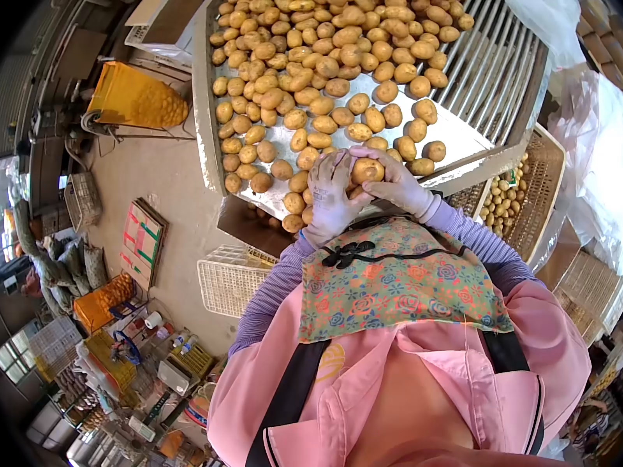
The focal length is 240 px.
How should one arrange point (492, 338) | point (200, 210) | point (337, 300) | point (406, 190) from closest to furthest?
1. point (492, 338)
2. point (337, 300)
3. point (406, 190)
4. point (200, 210)

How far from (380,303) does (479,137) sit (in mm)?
516

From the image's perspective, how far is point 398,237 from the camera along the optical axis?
33.3 cm

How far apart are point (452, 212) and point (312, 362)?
30.9 centimetres

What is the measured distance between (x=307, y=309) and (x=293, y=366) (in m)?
0.071

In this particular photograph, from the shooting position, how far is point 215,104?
539 millimetres

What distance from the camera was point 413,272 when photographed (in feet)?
0.838

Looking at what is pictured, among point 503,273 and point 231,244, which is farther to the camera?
point 231,244

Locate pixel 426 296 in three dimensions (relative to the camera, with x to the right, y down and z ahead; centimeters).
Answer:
(11.1, 6.2, 20.8)

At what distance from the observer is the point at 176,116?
4.277 feet

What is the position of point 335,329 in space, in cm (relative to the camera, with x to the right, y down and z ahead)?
(2.3, 9.5, 22.2)

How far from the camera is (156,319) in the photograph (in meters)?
1.920

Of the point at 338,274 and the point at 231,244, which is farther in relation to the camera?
the point at 231,244

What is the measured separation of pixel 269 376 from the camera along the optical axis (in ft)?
0.686

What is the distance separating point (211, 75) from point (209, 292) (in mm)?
1217

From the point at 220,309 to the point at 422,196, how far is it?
1388mm

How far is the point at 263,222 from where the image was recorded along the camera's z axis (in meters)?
1.021

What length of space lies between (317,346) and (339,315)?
0.128 feet

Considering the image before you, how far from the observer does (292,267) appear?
0.401 m

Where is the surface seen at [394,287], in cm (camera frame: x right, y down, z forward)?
(8.4, 5.6, 23.0)

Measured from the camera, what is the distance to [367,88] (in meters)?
0.484

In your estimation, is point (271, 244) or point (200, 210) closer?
point (271, 244)

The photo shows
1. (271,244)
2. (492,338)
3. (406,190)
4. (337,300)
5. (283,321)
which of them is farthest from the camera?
(271,244)
